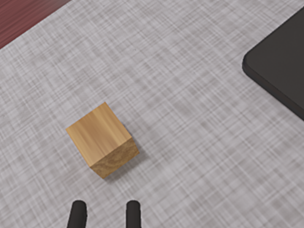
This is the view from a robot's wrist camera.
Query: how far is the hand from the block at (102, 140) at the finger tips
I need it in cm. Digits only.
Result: 5
